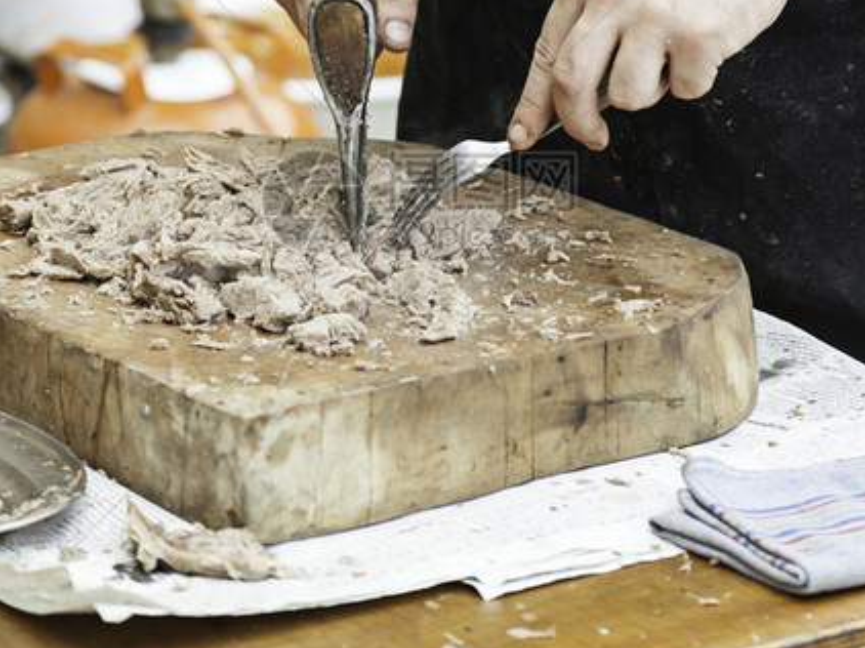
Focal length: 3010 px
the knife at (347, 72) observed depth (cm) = 146.3
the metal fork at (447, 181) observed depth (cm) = 147.4
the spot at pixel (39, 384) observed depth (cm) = 134.3
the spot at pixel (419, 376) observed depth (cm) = 129.4
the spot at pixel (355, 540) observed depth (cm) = 127.5
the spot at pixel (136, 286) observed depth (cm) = 137.0
